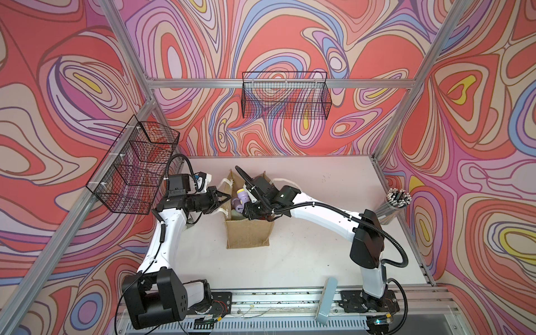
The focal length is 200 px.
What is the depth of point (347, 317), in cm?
72.8
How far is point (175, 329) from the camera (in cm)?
70.5
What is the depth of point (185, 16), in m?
0.745
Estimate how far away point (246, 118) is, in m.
1.074
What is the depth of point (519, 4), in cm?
54.4
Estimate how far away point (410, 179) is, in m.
0.971
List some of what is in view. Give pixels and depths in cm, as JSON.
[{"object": "cup of pens", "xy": [395, 201], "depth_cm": 82.3}, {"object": "grey blue bar", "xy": [331, 282], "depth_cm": 77.3}, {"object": "small green white device", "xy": [188, 225], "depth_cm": 92.8}]
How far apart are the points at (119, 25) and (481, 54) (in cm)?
121.0
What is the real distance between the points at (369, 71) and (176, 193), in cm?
92.5
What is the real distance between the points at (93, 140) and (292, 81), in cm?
76.6
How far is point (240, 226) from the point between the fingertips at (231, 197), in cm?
12.1
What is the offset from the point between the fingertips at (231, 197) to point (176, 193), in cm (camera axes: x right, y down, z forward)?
-13.7, -2.8, -15.7
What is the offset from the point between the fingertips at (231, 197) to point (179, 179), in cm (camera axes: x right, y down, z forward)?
-13.2, -7.2, -15.3
